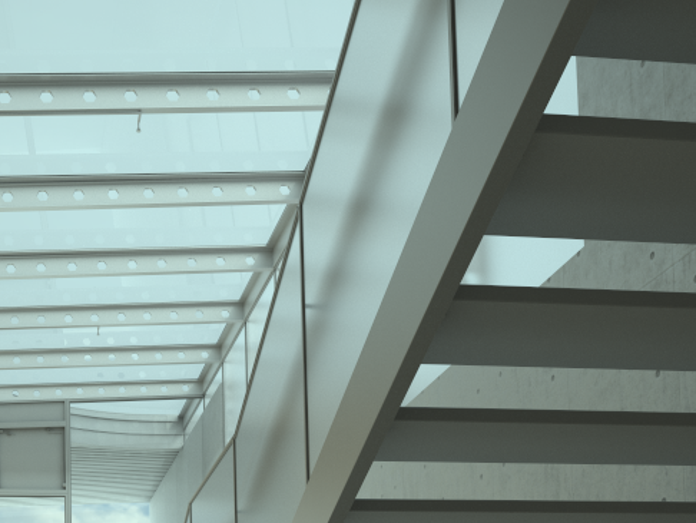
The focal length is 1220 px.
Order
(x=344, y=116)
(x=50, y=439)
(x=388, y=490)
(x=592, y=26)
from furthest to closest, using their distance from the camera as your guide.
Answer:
(x=50, y=439)
(x=388, y=490)
(x=344, y=116)
(x=592, y=26)

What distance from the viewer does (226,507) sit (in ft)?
18.4

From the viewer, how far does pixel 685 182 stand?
287cm

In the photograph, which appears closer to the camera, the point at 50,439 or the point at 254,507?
the point at 254,507

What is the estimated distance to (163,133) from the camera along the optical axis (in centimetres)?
1031

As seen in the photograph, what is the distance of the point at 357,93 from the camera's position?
3.73 metres

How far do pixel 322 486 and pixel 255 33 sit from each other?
581cm

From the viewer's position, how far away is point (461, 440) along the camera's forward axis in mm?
3611

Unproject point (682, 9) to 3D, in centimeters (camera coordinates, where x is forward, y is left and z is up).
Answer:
(256, -60, 43)

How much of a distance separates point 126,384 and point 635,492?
42.6 feet

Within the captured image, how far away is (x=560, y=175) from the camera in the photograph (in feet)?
9.16

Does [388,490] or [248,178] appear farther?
[248,178]

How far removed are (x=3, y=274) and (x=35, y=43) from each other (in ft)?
12.9

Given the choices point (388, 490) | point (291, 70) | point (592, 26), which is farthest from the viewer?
point (291, 70)

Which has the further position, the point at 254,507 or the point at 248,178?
the point at 248,178

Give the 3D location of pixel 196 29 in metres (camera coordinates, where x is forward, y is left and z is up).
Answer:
(8.95, 1.03, 1.48)

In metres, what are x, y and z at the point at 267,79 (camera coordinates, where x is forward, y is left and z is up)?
(9.70, 0.61, 1.26)

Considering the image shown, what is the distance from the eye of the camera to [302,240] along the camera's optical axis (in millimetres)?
4309

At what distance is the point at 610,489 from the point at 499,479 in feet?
4.15

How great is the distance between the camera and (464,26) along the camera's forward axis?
9.45 ft

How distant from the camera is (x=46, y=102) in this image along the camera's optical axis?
9.57 metres

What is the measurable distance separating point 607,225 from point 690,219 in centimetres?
18

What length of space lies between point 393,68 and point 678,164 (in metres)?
0.88
